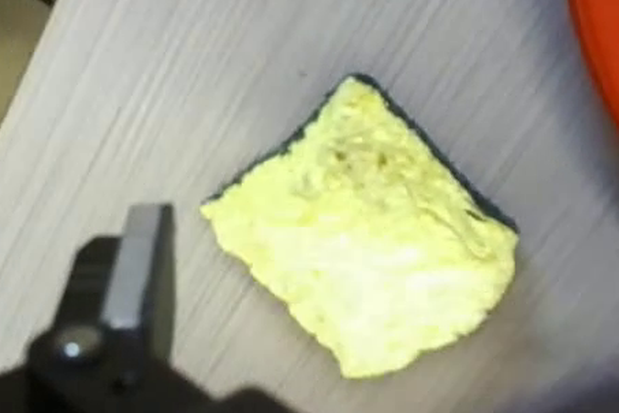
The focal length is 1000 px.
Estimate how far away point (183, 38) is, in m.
0.24
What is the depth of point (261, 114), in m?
0.24
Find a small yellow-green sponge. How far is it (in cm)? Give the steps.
Location: (366, 238)
Edge pixels: (280, 147), (461, 337)
Size in the image = √((461 − 280)² + (337 − 147)²) = 262 px
Actual size ≈ 6.5 cm
Depth = focal length × actual size / size in the image = 1000 × 6.5 / 262 = 24.8 cm
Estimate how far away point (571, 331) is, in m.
0.27
